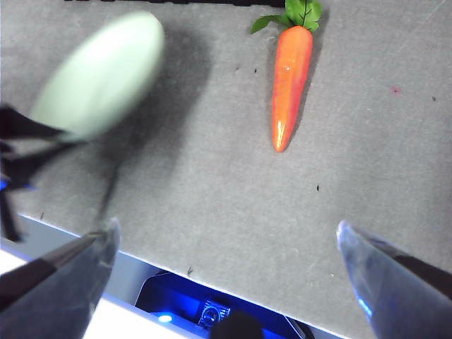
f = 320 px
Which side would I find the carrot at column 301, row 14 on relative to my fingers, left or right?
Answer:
right
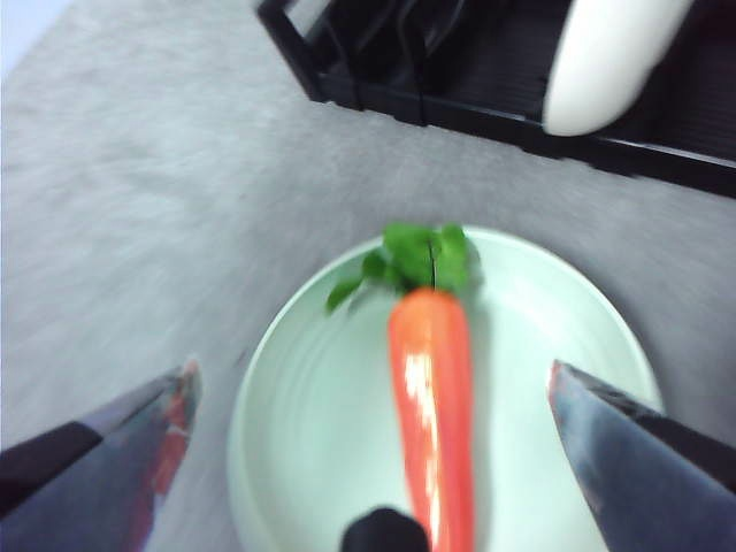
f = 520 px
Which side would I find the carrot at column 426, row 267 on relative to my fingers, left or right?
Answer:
right
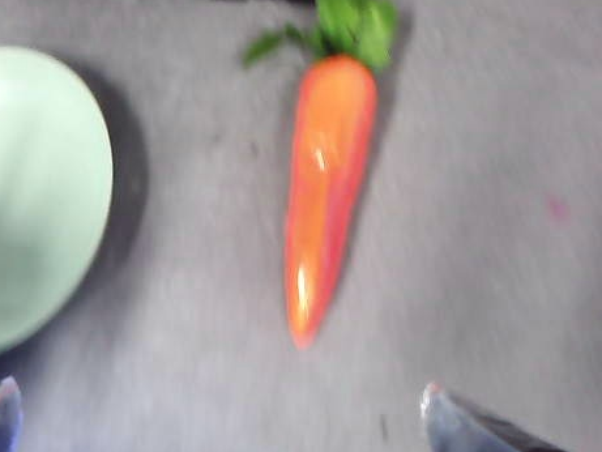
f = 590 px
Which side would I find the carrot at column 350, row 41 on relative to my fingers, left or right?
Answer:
right
